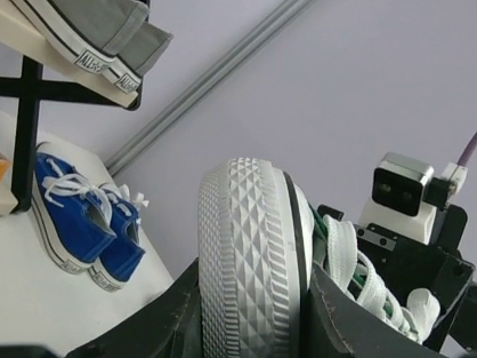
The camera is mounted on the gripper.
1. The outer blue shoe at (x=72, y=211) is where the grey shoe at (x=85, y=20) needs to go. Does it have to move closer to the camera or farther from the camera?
farther
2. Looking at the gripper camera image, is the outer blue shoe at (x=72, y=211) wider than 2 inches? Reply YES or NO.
YES
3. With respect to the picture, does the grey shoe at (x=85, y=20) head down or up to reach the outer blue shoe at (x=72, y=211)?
down
